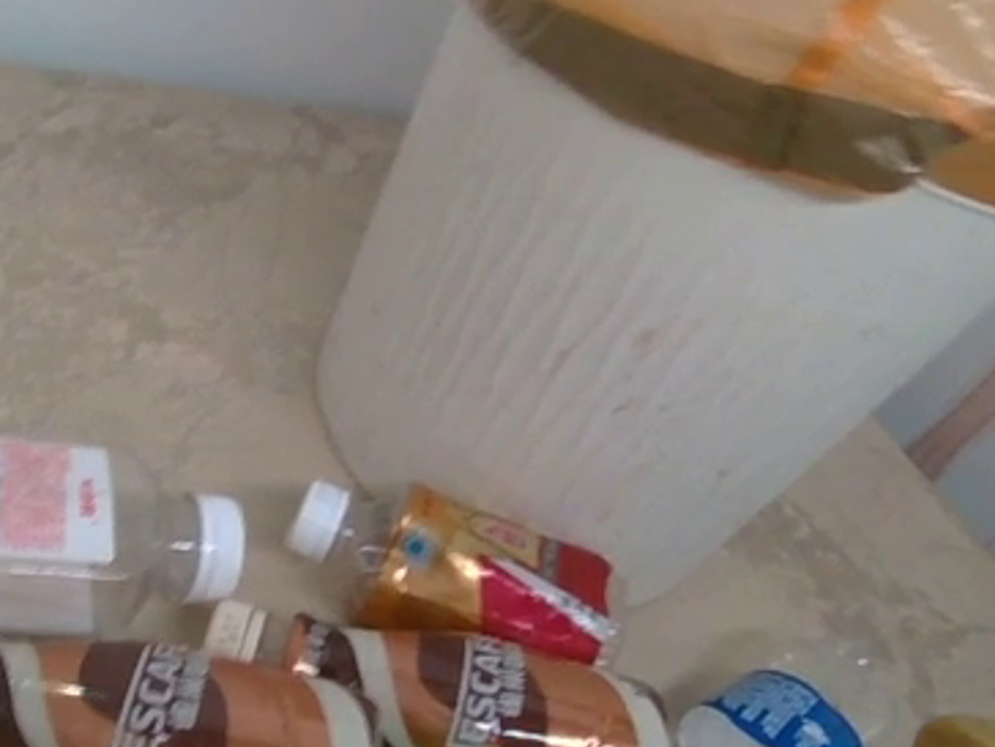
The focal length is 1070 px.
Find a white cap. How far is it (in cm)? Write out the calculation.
Location: (318, 523)
Endpoints: (303, 553), (334, 486)
Size in the image = √((334 − 303)² + (553 − 486)²) = 74 px
Real size ≈ 2.9 cm
Depth = focal length × real size / size in the image = 1070 × 2.9 / 74 = 41.9 cm
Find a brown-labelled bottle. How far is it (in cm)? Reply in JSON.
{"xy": [173, 742], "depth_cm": 30.3}
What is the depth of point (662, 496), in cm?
42.5
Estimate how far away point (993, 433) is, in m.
0.738
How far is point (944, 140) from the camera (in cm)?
30.2
